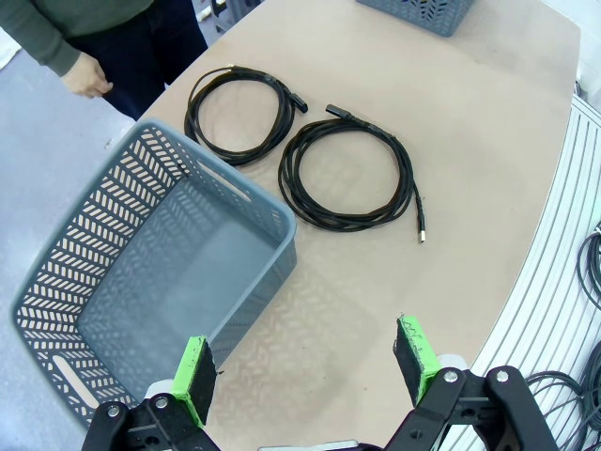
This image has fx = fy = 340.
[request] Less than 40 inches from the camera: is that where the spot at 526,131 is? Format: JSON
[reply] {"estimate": true}
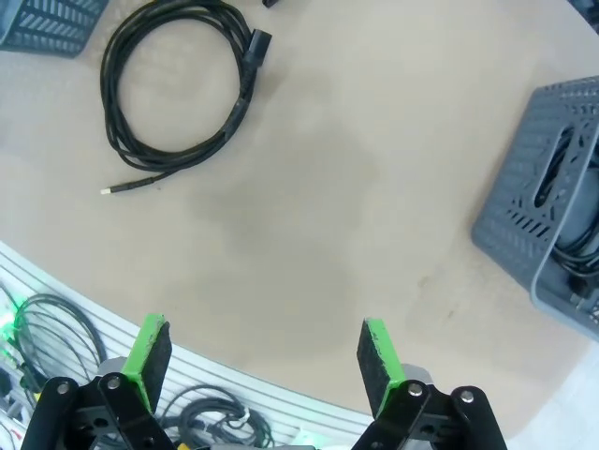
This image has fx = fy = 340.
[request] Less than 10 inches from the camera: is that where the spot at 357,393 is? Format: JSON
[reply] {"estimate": false}
